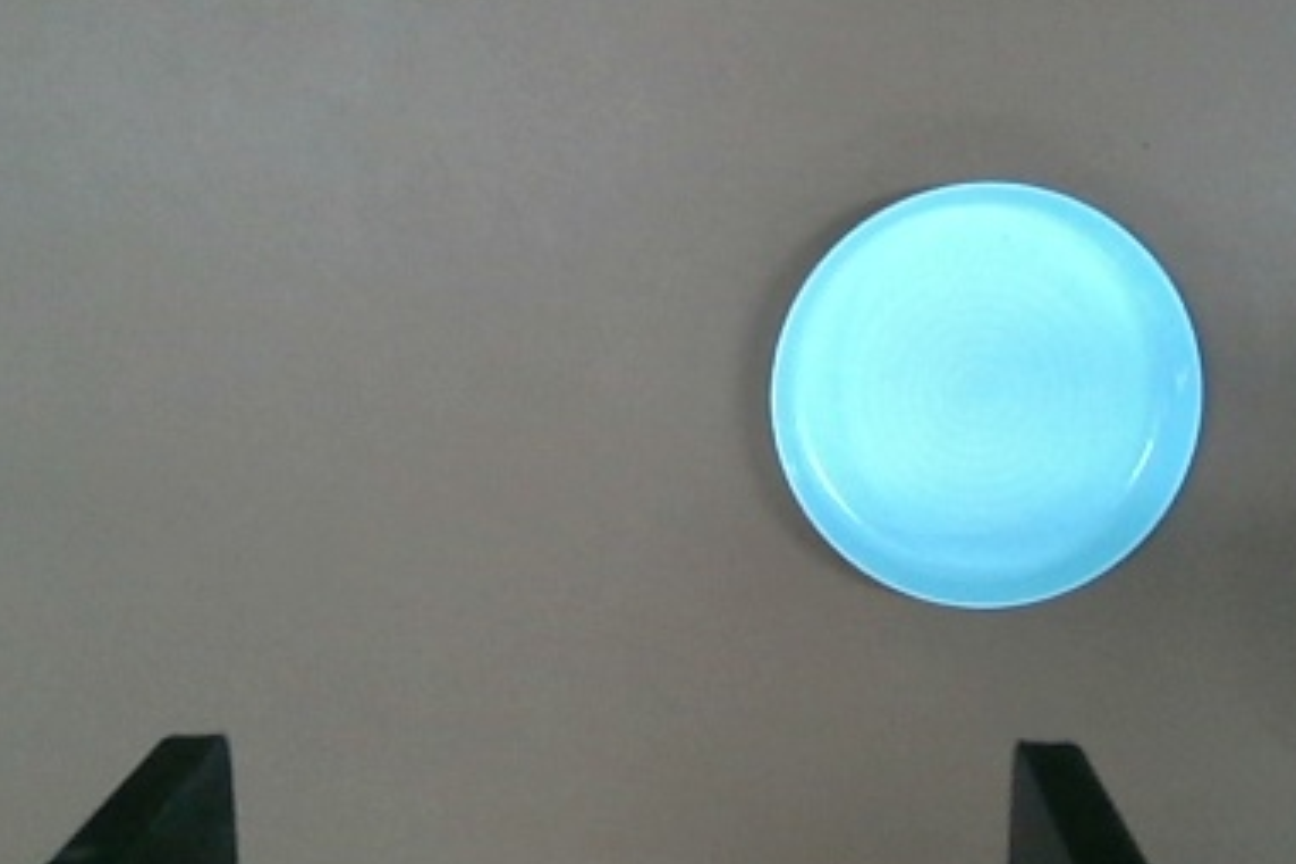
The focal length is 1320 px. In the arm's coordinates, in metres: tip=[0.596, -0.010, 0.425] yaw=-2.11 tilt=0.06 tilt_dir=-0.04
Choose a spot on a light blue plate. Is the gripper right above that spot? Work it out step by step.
Light blue plate: pixel (984, 386)
Going straight down, the gripper lands at: (711, 420)
Offset right in the picture: about 0.122 m
Offset up in the picture: about 0.015 m
Picture right, in the arm's axes = (cos(yaw), sin(yaw)) = (cos(-2.11), sin(-2.11)) = (-0.513, -0.858)
Picture up, in the arm's axes = (-sin(yaw), cos(yaw)) = (0.858, -0.513)
Move = offset right * picture right + offset up * picture up = 0.122 * (-0.513, -0.858) + 0.015 * (0.858, -0.513) = (-0.050, -0.112) m
New position = tip + move = (0.596, -0.010) + (-0.050, -0.112) = (0.546, -0.122) m
Length of the move = sqrt((-0.050)^2 + (-0.112)^2) = 0.123 m
Lined up (within 0.02 m)? 0.123 >= 0.02, so no
